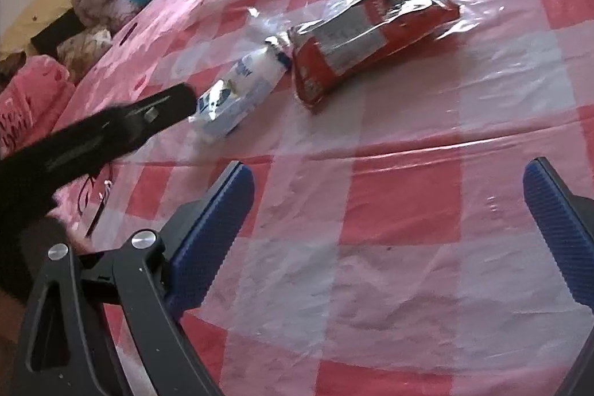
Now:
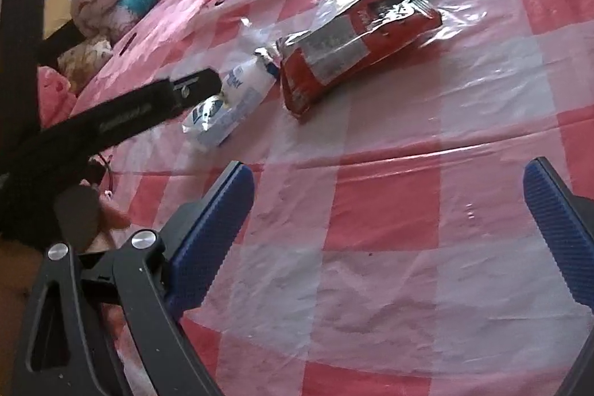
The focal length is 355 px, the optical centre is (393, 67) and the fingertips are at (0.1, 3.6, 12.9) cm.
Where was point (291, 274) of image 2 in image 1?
[303, 269]
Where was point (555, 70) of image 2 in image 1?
[574, 65]
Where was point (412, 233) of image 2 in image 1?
[433, 226]
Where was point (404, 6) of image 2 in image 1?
out of view
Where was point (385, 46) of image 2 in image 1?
[402, 37]
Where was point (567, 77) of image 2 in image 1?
[586, 72]
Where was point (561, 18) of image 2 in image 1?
[578, 14]
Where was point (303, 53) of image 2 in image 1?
[317, 42]
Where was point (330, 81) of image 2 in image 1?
[345, 71]
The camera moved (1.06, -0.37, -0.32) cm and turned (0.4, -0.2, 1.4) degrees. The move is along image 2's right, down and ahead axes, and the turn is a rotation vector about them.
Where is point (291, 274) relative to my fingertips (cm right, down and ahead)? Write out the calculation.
Match in image 1: (303, 269)
Lens distortion: too large to triangulate
Estimated depth ≈ 14.6 cm
Right of the camera ≈ -5.0 cm
Down from the camera ≈ 10.1 cm
Offset = (right, down, depth) - fingertips = (-5.0, 10.1, 14.6) - (0.1, 3.6, 12.9) = (-5.1, 6.5, 1.7) cm
Between the fingers? no
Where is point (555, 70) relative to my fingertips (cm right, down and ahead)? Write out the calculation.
Match in image 1: (574, 65)
Lens distortion: too large to triangulate
Estimated depth ≈ 16.7 cm
Right of the camera ≈ 8.3 cm
Down from the camera ≈ 0.2 cm
Offset = (right, down, depth) - fingertips = (8.3, 0.2, 16.7) - (0.1, 3.6, 12.9) = (8.2, -3.4, 3.8) cm
Between the fingers? no
